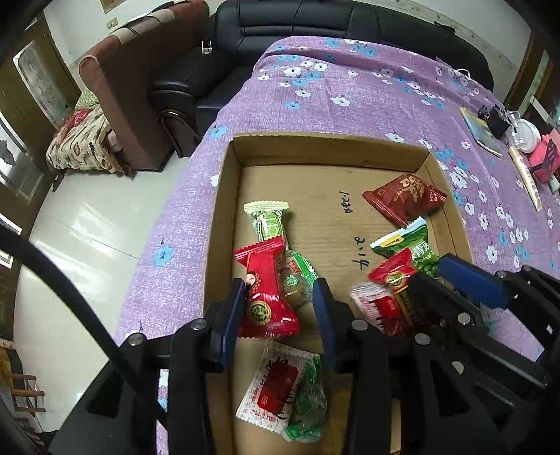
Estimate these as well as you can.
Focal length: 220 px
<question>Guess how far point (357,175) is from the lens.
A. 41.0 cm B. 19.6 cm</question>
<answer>B.</answer>
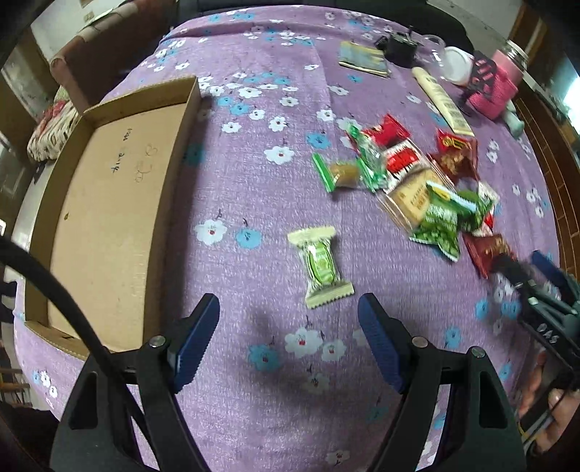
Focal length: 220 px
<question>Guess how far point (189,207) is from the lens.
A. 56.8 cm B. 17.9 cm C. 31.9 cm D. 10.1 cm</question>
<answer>B.</answer>
